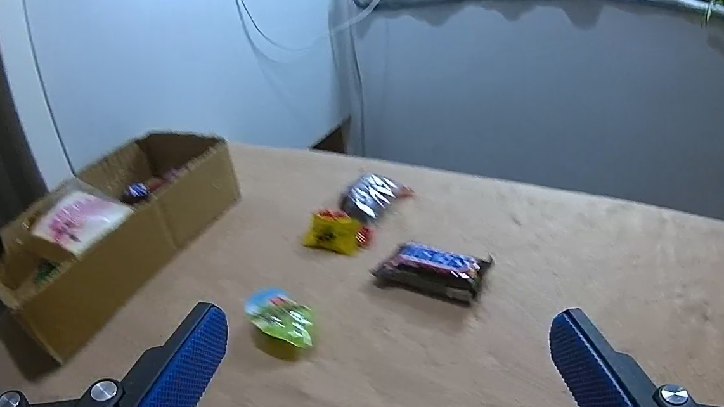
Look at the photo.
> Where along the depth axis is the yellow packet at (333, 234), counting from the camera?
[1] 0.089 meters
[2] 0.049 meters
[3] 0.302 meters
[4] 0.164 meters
[3]
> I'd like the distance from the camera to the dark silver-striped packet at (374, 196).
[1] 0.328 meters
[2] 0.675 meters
[1]
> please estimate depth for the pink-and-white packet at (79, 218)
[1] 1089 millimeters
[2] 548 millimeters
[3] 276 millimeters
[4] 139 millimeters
[3]
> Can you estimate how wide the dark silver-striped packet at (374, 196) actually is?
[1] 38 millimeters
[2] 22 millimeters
[1]
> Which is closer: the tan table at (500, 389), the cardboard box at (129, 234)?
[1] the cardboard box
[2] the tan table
[2]
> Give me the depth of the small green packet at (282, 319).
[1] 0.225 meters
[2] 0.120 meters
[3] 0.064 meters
[1]
